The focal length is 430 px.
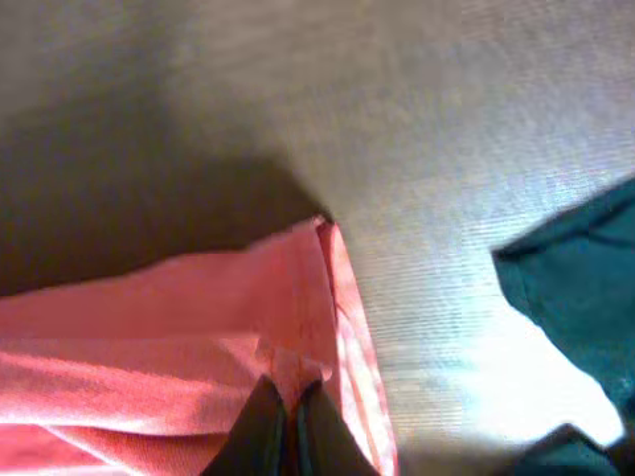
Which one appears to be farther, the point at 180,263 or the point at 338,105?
the point at 180,263

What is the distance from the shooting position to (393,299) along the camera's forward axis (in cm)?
20.9

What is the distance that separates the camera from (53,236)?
223 mm

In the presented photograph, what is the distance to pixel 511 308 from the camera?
20.3 centimetres

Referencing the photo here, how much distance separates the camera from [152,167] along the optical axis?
0.201 metres

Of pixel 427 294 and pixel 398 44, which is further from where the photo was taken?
pixel 427 294

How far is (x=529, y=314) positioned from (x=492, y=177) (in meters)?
0.065

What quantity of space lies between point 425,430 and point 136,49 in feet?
0.781

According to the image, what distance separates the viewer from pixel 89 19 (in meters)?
0.180

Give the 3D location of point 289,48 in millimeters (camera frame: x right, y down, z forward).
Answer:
(-12, -78, 175)

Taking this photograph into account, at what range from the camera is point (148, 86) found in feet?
0.616

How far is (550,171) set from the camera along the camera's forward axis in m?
0.179

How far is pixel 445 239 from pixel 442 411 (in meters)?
0.097

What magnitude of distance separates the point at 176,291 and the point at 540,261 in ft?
0.539

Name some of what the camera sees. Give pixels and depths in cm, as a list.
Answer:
- navy garment (623, 304): 18.7 cm

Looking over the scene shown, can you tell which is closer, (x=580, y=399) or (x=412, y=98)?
(x=412, y=98)

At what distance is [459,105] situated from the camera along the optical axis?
0.174m

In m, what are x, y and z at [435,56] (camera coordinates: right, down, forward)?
(0.046, -0.070, 0.169)
